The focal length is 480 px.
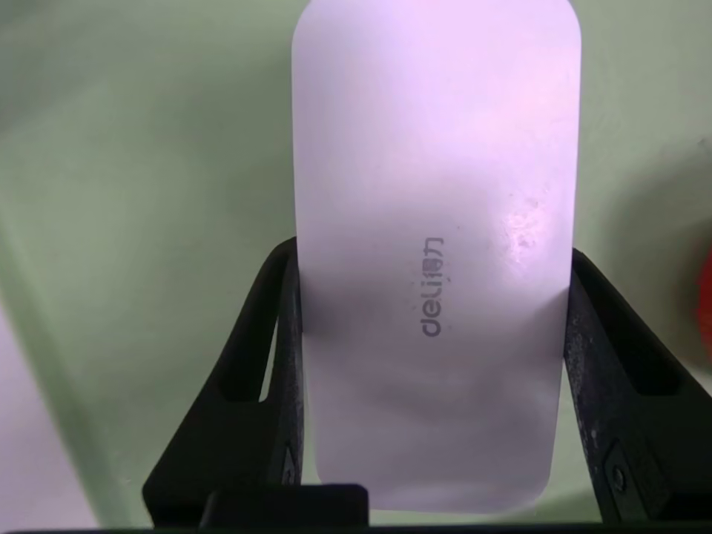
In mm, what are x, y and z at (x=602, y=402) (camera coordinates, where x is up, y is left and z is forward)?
(-27, -50, 92)

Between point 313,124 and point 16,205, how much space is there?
16.4 cm

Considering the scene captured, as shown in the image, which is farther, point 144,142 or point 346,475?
point 144,142

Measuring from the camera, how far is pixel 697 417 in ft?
0.252

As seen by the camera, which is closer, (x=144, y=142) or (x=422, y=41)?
(x=422, y=41)

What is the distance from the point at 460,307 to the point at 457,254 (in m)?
0.013

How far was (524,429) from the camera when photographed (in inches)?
4.81

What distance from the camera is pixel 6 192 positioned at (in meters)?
0.211

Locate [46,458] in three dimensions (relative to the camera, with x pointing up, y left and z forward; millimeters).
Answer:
(-86, 137, 222)

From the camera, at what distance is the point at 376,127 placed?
0.111 meters

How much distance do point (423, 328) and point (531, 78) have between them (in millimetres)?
64

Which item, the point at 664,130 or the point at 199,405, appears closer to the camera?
the point at 199,405

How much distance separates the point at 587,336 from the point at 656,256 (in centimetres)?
8.5

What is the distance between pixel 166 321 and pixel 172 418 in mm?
41

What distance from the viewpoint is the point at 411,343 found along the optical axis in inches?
4.76

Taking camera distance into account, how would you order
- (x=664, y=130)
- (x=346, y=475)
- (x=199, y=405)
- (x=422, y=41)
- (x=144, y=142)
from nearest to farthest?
(x=199, y=405) < (x=422, y=41) < (x=346, y=475) < (x=664, y=130) < (x=144, y=142)

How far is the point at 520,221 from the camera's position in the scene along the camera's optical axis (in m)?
0.111

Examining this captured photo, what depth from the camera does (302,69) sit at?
11.1cm

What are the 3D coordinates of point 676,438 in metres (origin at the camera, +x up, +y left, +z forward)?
(-0.028, -0.053, 0.074)

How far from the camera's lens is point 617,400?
0.085 m

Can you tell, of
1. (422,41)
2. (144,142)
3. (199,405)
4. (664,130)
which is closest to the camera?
(199,405)

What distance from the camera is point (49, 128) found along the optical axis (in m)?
0.205

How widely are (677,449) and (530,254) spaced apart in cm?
5.3
